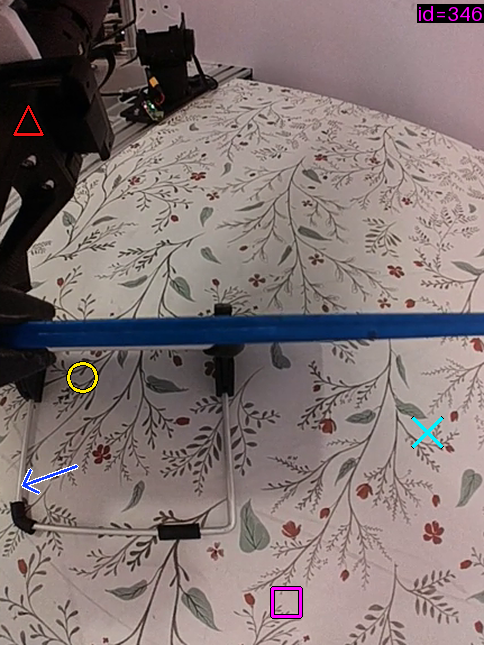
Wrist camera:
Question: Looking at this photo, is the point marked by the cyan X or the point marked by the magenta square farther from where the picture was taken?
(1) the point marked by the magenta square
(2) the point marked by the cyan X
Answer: 2

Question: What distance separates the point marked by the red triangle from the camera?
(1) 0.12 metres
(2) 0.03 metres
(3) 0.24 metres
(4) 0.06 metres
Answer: 1

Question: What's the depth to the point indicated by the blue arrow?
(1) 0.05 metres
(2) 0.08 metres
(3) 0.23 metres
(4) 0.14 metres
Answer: 3

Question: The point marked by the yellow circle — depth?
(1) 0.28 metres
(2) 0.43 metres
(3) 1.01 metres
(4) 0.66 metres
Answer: 1

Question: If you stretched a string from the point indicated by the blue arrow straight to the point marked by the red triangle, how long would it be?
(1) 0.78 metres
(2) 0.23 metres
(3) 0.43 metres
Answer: 2

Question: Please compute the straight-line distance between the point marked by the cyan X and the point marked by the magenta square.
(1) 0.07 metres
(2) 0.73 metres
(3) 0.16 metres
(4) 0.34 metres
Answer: 3

